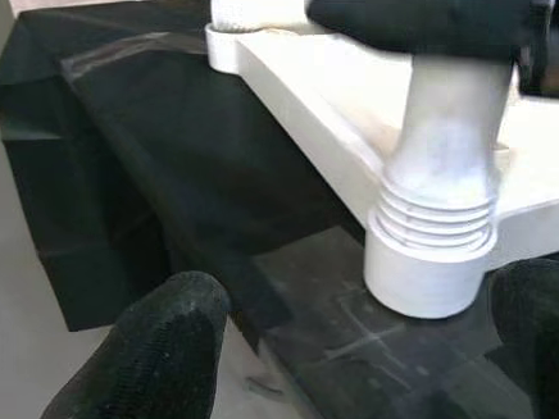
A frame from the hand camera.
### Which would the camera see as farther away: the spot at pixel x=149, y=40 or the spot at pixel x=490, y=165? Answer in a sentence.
Between the spot at pixel x=149, y=40 and the spot at pixel x=490, y=165, the object deeper in the scene is the spot at pixel x=149, y=40.

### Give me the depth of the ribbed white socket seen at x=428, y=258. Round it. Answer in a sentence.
The z-distance from the camera to the ribbed white socket seen at x=428, y=258 is 22 cm.

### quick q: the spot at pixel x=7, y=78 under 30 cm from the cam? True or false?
false

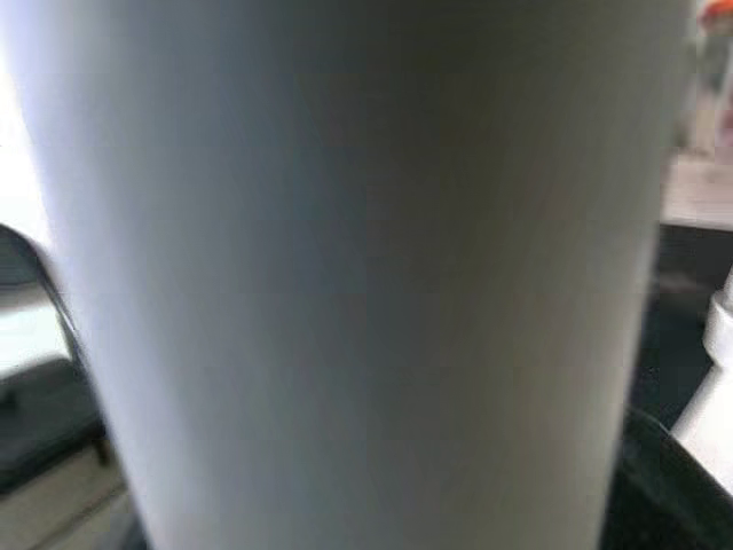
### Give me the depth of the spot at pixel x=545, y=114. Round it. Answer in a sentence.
The z-distance from the camera to the spot at pixel x=545, y=114 is 4 cm.

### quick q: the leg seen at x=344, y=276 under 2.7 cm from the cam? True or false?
false

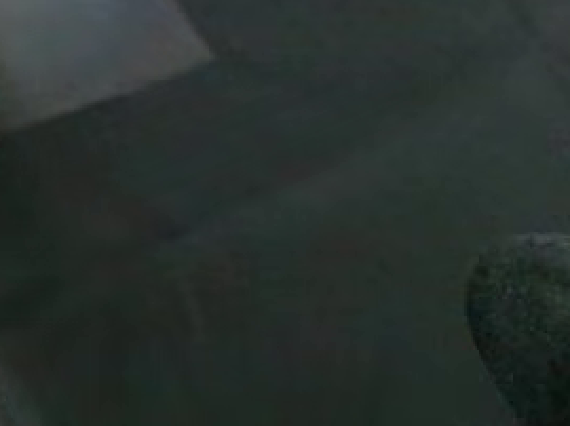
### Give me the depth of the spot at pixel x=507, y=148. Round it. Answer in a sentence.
The z-distance from the camera to the spot at pixel x=507, y=148 is 30 cm.

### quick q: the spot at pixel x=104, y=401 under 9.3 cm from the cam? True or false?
false

